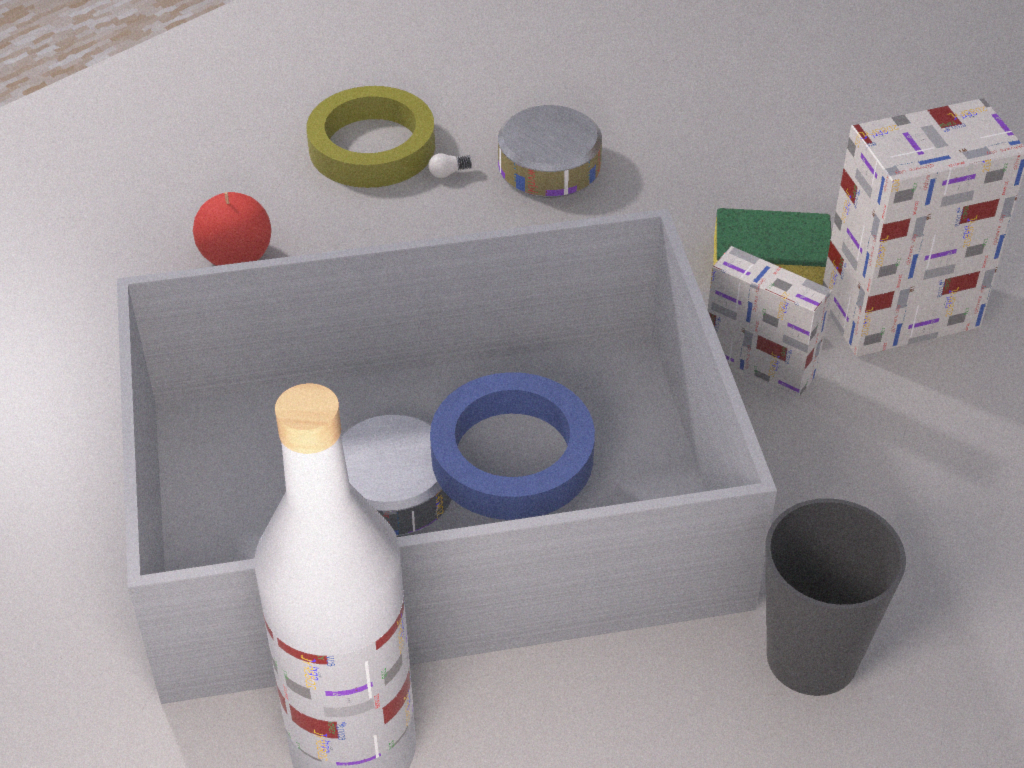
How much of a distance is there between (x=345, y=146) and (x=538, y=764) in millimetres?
610

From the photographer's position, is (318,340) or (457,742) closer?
(457,742)

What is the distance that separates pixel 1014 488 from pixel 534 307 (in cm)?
35.6

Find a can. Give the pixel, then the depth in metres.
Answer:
[395, 470], 1.110 metres

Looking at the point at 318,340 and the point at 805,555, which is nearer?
the point at 805,555

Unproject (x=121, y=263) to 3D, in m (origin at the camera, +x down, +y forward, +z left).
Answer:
(-0.094, 1.307, 0.305)

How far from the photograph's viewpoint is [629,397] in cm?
120.3

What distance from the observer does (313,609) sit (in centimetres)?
84.8

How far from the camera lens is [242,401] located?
120.1 centimetres

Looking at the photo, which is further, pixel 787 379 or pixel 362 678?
pixel 787 379

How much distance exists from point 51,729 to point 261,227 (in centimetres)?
42.8

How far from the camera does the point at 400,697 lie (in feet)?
3.09

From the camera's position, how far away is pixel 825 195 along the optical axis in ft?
4.46

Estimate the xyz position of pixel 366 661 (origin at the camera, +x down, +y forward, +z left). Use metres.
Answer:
(0.147, 0.889, 0.077)

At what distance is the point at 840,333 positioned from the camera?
1.25m

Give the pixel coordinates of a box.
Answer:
(921, 224)

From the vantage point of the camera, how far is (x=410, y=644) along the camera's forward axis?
3.392 ft

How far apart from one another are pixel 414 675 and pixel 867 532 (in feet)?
0.96

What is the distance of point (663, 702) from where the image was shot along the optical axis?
3.379 ft
